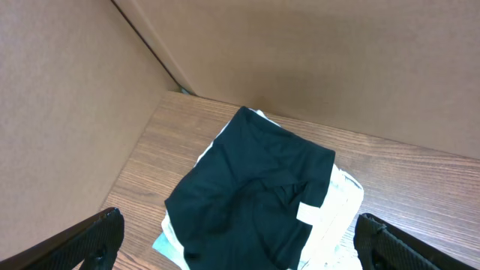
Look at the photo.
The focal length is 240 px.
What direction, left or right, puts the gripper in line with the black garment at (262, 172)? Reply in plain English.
The black garment at (262, 172) lies to the gripper's right.
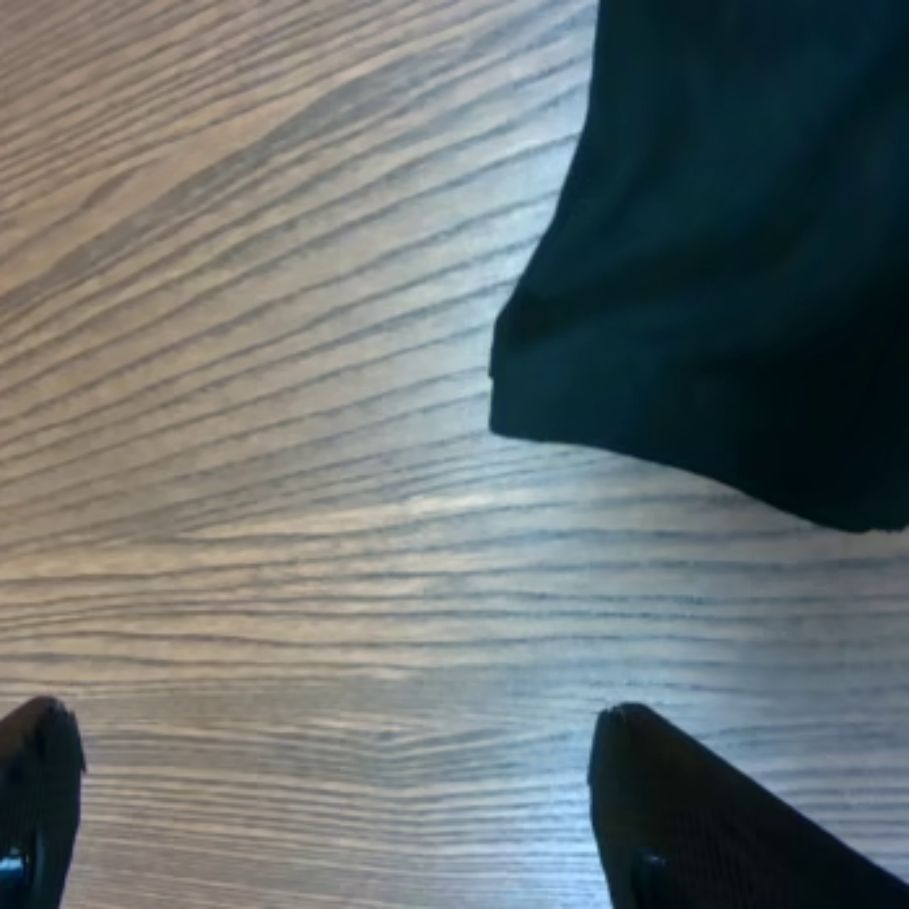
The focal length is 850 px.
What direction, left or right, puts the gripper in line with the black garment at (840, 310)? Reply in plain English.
The black garment at (840, 310) lies to the gripper's right.
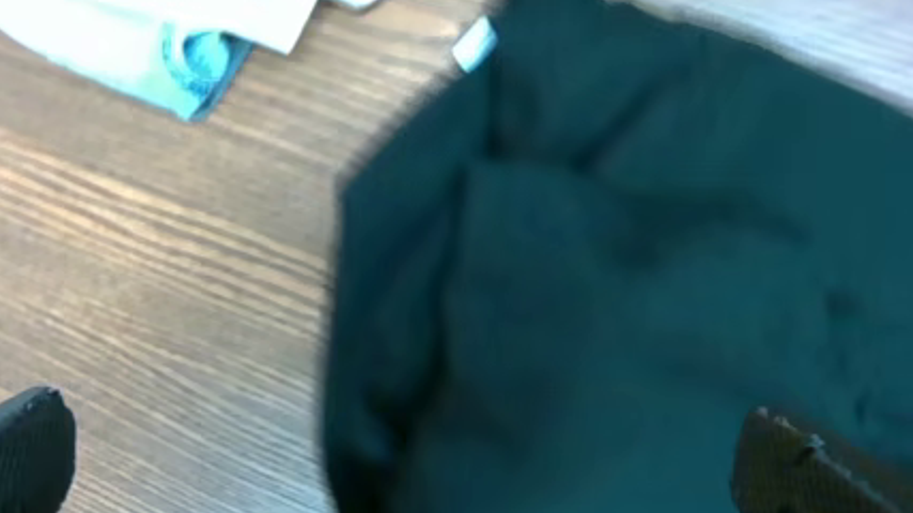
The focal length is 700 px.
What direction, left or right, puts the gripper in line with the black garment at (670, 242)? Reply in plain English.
The black garment at (670, 242) lies to the gripper's right.
